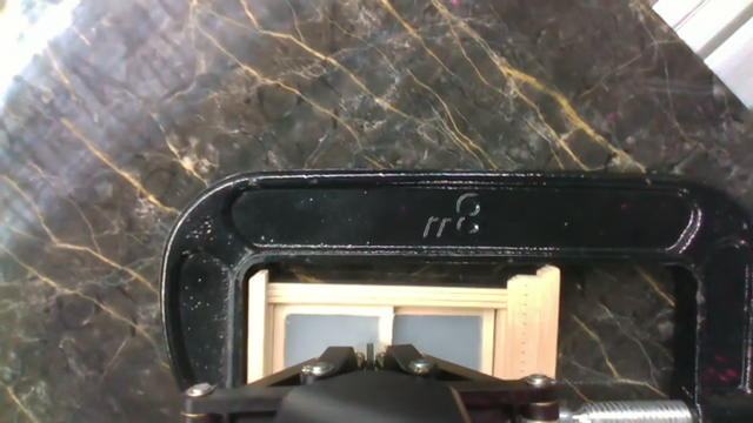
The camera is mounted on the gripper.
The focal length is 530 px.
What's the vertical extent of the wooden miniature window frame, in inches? roughly 0.9 inches
